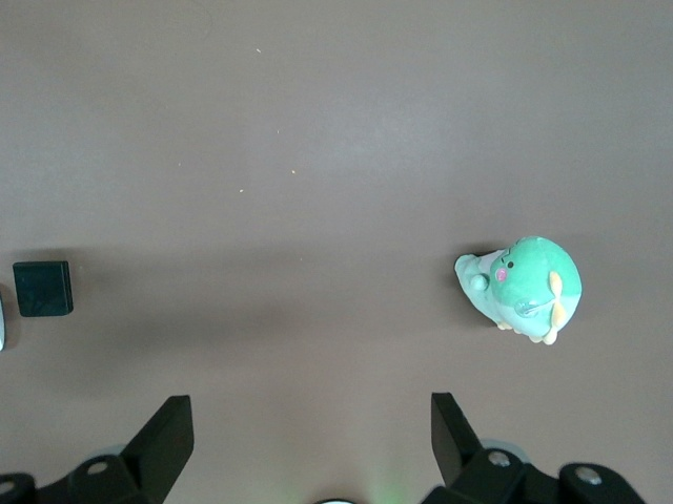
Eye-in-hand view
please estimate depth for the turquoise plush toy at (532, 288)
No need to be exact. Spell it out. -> Nineteen inches.
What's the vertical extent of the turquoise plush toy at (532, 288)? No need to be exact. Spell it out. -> Seven inches.
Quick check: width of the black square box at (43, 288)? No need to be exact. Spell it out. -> Three inches.
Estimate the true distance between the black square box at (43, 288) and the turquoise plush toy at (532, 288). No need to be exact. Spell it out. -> Twenty-seven inches.
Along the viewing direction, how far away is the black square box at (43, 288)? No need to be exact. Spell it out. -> Twenty-four inches.
